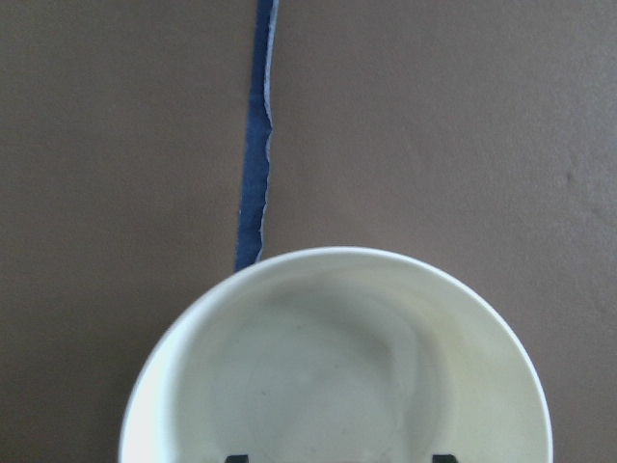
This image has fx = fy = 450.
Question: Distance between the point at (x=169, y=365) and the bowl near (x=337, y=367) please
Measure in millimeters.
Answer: About 62 millimeters

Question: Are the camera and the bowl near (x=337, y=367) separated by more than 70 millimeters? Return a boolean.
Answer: True

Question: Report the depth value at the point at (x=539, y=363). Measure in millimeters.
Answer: About 177 millimeters

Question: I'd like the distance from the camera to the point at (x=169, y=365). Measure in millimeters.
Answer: About 159 millimeters

